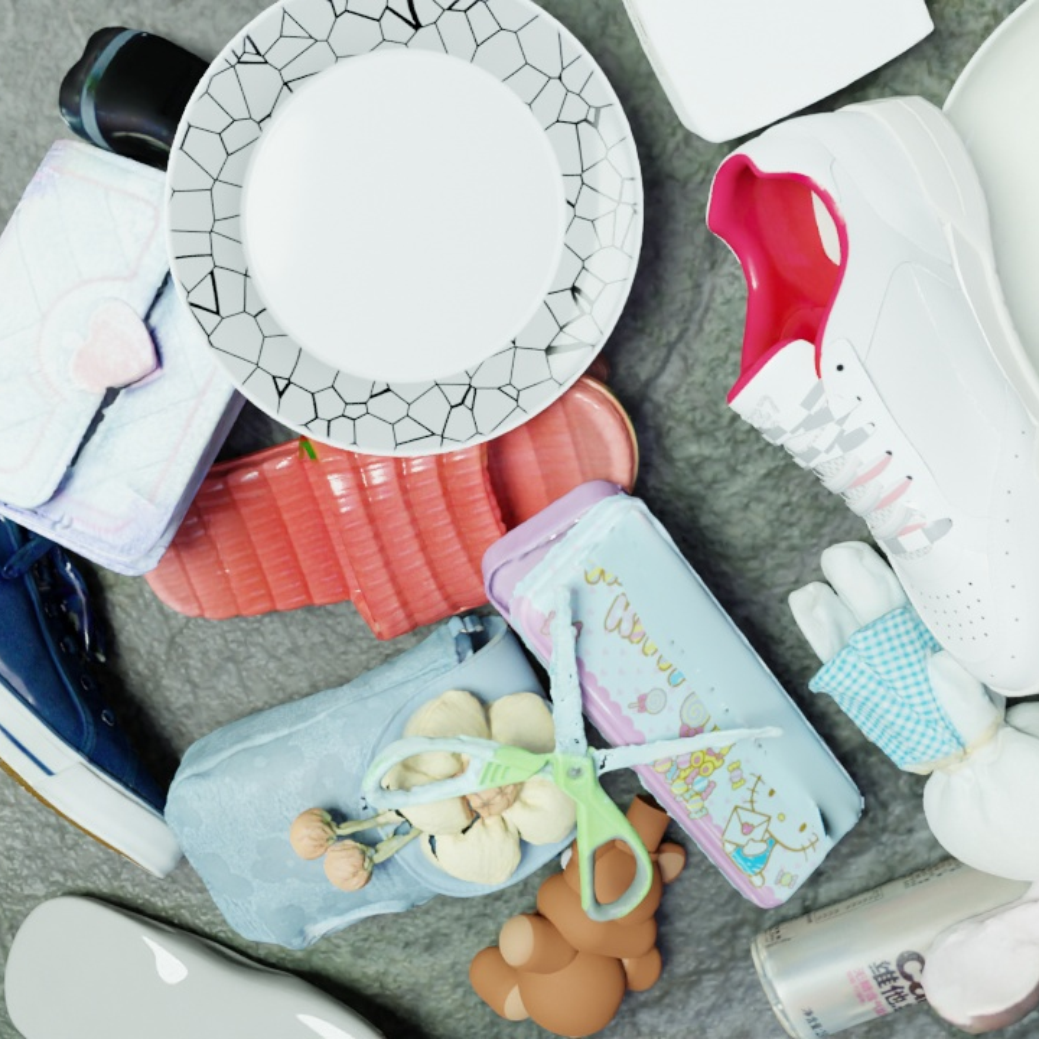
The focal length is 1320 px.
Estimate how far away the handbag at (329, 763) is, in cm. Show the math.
Edge pixels: (186, 856), (542, 690)
Actual size across the line of sight ≈ 18.1 cm
Size in pixels = √((542 − 186)² + (856 − 690)²) = 393 px
Depth = focal length × actual size / size in pixels = 1320 × 18.1 / 393 = 60.8 cm
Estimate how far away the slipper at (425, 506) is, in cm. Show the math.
Edge pixels: (145, 574), (640, 462)
Actual size across the line of sight ≈ 22.7 cm
Size in pixels = √((640 − 145)² + (574 − 462)²) = 508 px
Depth = focal length × actual size / size in pixels = 1320 × 22.7 / 508 = 59.0 cm
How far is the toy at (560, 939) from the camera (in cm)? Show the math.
Edge pixels: (670, 817), (499, 1015)
Actual size across the line of sight ≈ 12.7 cm
Size in pixels = √((670 − 499)² + (1015 − 817)²) = 262 px
Depth = focal length × actual size / size in pixels = 1320 × 12.7 / 262 = 64.0 cm
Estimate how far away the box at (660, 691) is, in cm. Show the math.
Edge pixels: (539, 513), (822, 861)
Actual size across the line of sight ≈ 19.5 cm
Size in pixels = √((822 − 539)² + (861 − 513)²) = 449 px
Depth = focal length × actual size / size in pixels = 1320 × 19.5 / 449 = 57.3 cm
